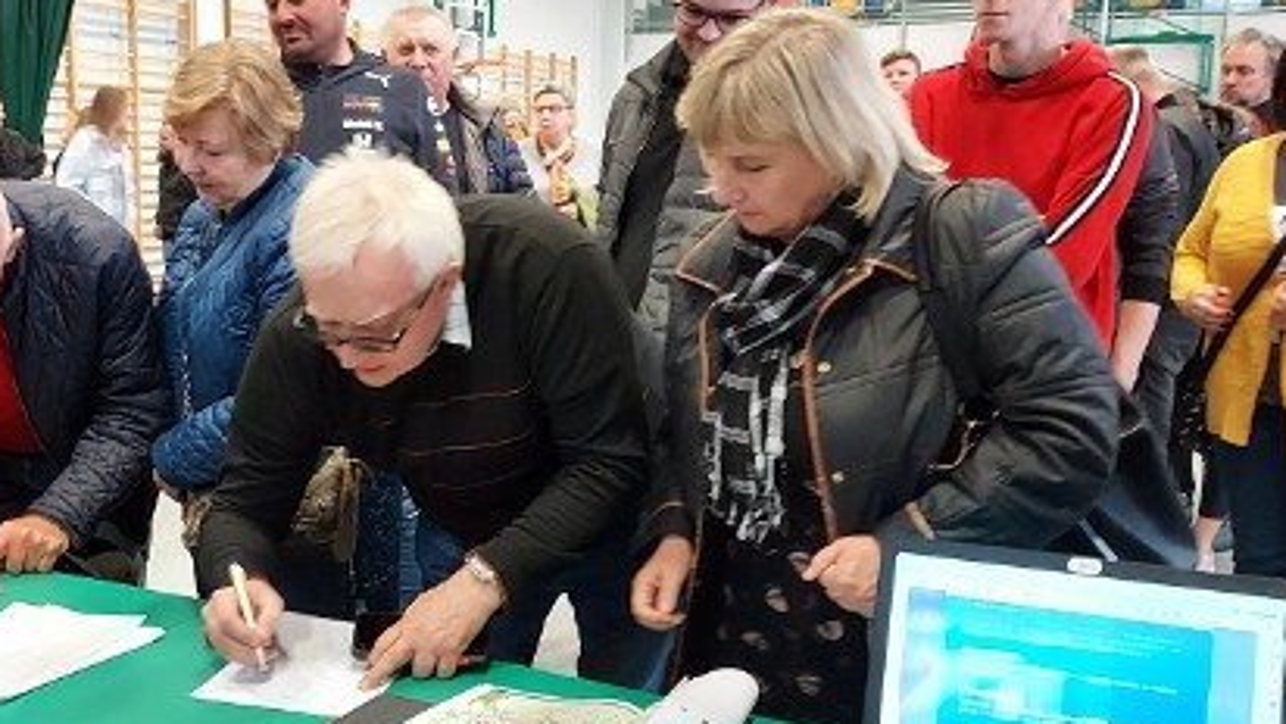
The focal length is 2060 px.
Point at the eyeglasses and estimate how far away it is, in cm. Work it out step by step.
Location: (366, 338)
Opposite edges: (298, 329), (426, 307)
Size in pixels = √((426 - 298)² + (329 - 307)²) = 130 px
Actual size ≈ 15.0 cm
Depth = focal length × actual size / size in pixels = 2060 × 15.0 / 130 = 237.7 cm
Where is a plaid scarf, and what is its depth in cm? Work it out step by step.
Location: (763, 363)
Opposite edges: (728, 525), (838, 201)
Size in pixels = √((838 - 728)² + (525 - 201)²) = 342 px
Actual size ≈ 38.1 cm
Depth = focal length × actual size / size in pixels = 2060 × 38.1 / 342 = 229.5 cm
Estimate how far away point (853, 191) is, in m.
2.244
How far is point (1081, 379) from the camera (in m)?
2.155
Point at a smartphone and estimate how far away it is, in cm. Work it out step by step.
Location: (385, 619)
Opposite edges: (354, 631), (488, 650)
Size in pixels = √((488 - 354)² + (650 - 631)²) = 135 px
Actual size ≈ 15.8 cm
Depth = focal length × actual size / size in pixels = 2060 × 15.8 / 135 = 241.1 cm
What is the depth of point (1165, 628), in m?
1.896
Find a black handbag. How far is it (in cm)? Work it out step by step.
Location: (1137, 463)
Opposite edges: (912, 223), (1178, 566)
Size in pixels = √((1178 - 912)² + (566 - 223)²) = 434 px
Actual size ≈ 48.0 cm
Depth = focal length × actual size / size in pixels = 2060 × 48.0 / 434 = 227.8 cm
